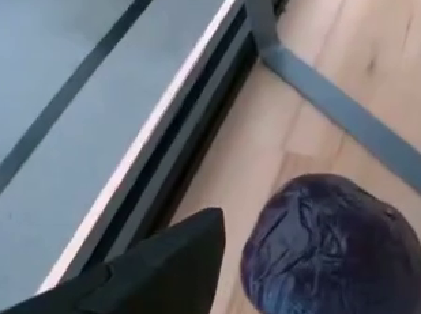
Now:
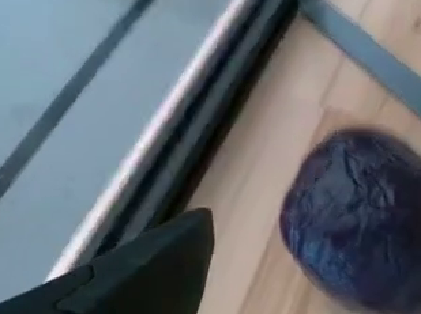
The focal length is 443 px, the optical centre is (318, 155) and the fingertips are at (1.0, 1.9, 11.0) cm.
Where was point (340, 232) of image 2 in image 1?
[296, 280]
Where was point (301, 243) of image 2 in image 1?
[261, 294]
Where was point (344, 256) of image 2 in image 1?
[302, 304]
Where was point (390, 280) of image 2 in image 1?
out of view
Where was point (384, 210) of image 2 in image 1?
[338, 256]
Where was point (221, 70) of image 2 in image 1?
[186, 113]
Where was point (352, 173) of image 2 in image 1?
[306, 221]
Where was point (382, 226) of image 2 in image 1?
[336, 272]
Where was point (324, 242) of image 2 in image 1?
[283, 291]
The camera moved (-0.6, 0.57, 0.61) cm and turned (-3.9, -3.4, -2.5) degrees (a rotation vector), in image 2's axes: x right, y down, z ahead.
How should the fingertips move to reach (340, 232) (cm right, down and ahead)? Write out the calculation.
Same point in image 1: (296, 280)
Lens distortion: small
Corrected for the turn = (296, 280) rotated by (3.9, 3.4, 2.5) degrees = (318, 247)
Disparity in x = 318 − 340 = -22 px
Pixels from centre = 318 − 318 = 0 px
Depth = (focal length × move right − pixels from centre × move ahead) ÷ disparity = (443 × (-0.6) − 0 × 0.61) ÷ (-22) = (-265.8 − 0) ÷ (-22) = -265.8 ÷ (-22) = 12.1 cm
Right of the camera = (x − centre x) × depth ÷ focal length = (340 − 318) × 12.1 ÷ 443 = 0.6 cm
Down from the camera = (y − centre y) × depth ÷ focal length = (232 − 155) × 12.1 ÷ 443 = 2.1 cm
From the fingertips = (right, down, depth) − fingertips = (0.6, 2.1, 12.1) − (1.0, 1.9, 11.0) = (-0.4, 0.2, 1.1) cm
Is that point where the fingertips would close? maybe
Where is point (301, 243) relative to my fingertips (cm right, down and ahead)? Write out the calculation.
Same point in image 1: (261, 294)
Lens distortion: small
Corrected for the turn = (261, 294) rotated by (3.9, 3.4, 2.5) degrees = (283, 259)
Disparity in x = 283 − 301 = -18 px
Pixels from centre = 283 − 318 = -35 px
Depth = (focal length × move right − pixels from centre × move ahead) ÷ disparity = (443 × (-0.6) − (-35) × 0.61) ÷ (-18) = (-265.8 − (-21.35)) ÷ (-18) = -244.45 ÷ (-18) = 13.6 cm
Right of the camera = (x − centre x) × depth ÷ focal length = (301 − 318) × 13.6 ÷ 443 = -0.5 cm
Down from the camera = (y − centre y) × depth ÷ focal length = (243 − 155) × 13.6 ÷ 443 = 2.7 cm
From the fingertips = (right, down, depth) − fingertips = (-0.5, 2.7, 13.6) − (1.0, 1.9, 11.0) = (-1.5, 0.8, 2.6) cm
Is that point where the fingertips would close? no
